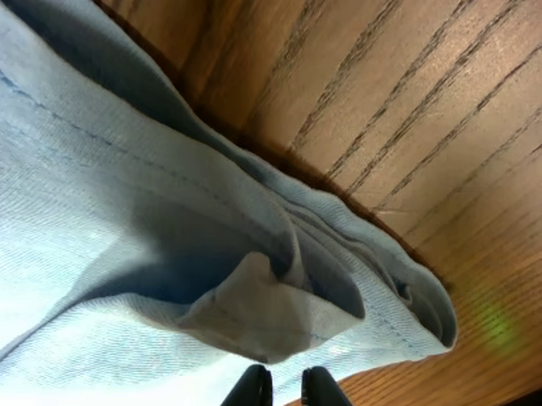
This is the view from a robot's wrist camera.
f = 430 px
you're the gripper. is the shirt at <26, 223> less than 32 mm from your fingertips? no
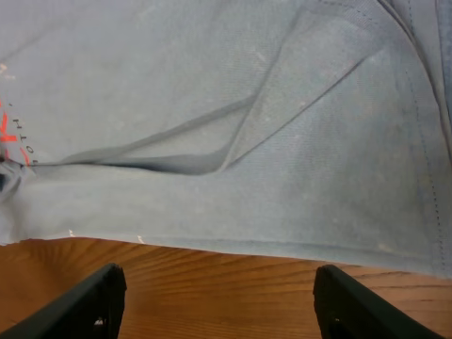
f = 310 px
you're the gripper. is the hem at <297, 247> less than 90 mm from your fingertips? no
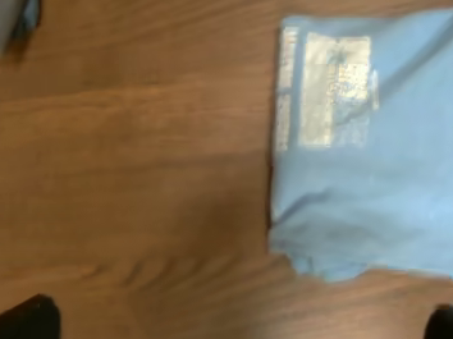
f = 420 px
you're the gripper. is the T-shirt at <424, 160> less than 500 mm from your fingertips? yes
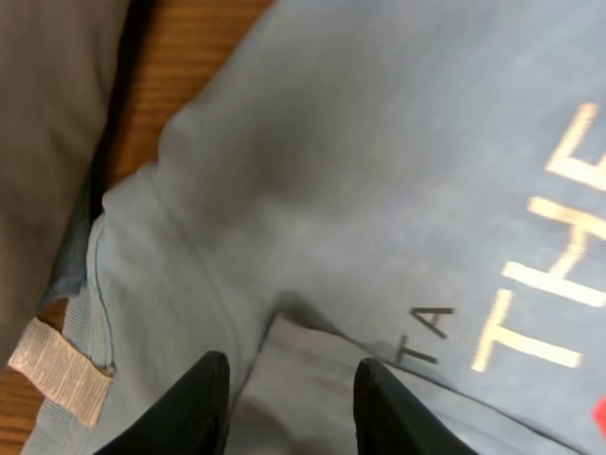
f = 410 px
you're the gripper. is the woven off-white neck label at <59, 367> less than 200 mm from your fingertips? yes
